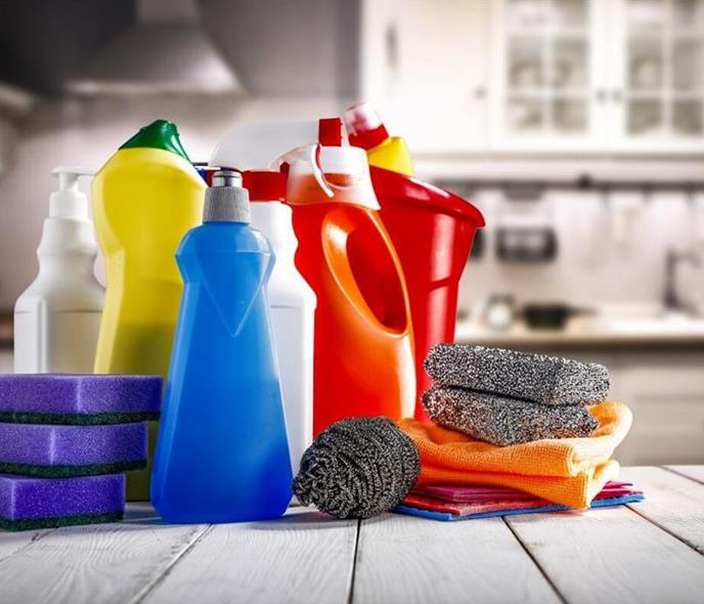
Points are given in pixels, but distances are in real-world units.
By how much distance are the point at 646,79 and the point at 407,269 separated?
8.43 feet

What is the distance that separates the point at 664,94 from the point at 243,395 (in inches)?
113

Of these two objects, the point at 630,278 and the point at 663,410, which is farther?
the point at 630,278

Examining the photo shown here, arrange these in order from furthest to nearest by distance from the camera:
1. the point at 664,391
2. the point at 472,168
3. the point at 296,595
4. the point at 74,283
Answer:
1. the point at 472,168
2. the point at 664,391
3. the point at 74,283
4. the point at 296,595

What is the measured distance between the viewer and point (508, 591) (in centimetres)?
47

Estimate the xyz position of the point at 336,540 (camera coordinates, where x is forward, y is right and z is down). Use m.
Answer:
(0.58, -0.01, 0.14)

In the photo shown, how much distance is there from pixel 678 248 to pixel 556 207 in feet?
1.42

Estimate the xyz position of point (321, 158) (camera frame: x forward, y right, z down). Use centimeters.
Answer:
(79, -2, -11)

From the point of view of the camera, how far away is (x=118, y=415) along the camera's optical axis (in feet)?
2.03

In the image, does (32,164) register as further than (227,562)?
Yes

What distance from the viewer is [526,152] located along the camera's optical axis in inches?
124

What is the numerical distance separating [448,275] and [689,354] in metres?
2.01

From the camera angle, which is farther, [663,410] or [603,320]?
[603,320]

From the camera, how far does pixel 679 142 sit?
317 centimetres

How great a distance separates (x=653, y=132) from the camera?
3.17m

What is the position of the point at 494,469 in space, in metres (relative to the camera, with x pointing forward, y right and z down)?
(0.67, 0.10, 0.11)

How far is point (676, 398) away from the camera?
270 centimetres

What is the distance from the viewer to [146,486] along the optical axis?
0.72 metres

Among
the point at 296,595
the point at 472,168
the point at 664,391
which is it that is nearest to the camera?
the point at 296,595

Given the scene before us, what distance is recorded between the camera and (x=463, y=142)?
10.3ft

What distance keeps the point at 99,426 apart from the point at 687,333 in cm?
237

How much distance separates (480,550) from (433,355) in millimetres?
203

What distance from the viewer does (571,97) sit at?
10.4 ft
